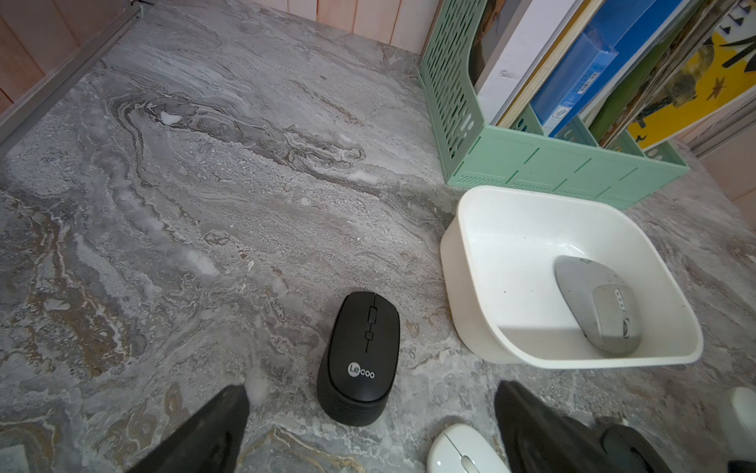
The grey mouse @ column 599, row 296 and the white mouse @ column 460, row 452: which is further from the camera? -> The grey mouse, I'd say.
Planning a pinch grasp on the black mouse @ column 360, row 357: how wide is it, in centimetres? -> Just about 5.5 centimetres.
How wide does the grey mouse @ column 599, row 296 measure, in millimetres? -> Something like 64 millimetres.
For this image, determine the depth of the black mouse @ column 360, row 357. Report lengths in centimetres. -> Roughly 19.7 centimetres.
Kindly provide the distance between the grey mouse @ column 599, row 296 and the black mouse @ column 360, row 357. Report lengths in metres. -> Close to 0.259 metres.
